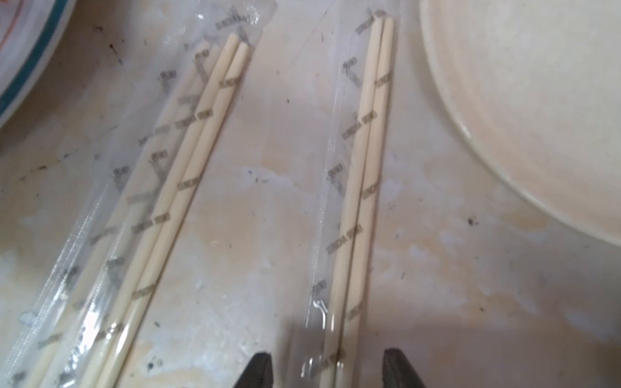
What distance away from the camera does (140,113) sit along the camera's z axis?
12.4cm

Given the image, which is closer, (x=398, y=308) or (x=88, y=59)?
(x=398, y=308)

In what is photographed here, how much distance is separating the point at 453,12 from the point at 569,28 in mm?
44

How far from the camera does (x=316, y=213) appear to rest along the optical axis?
0.114 meters

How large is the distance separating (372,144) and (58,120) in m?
0.123

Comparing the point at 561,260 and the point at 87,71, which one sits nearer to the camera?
the point at 561,260

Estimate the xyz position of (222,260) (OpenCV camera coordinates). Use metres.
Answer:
(-0.032, 0.023, 0.114)

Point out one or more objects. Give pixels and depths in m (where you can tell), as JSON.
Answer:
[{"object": "table", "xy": [431, 274], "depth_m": 0.108}, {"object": "lone clear sleeve", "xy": [329, 216]}, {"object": "cream plate", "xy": [574, 120], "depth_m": 0.108}]

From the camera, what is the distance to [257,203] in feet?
0.380

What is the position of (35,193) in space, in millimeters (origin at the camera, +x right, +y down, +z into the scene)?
(-105, 0, 124)

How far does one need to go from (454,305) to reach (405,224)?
0.031 metres

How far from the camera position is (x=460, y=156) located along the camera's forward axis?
0.111 metres

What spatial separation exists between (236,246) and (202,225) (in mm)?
15

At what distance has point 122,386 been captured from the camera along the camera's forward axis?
0.360ft

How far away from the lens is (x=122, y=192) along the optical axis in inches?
4.70

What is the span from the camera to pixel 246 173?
0.386ft

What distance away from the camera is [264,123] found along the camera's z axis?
120mm

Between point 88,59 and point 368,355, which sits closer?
point 368,355
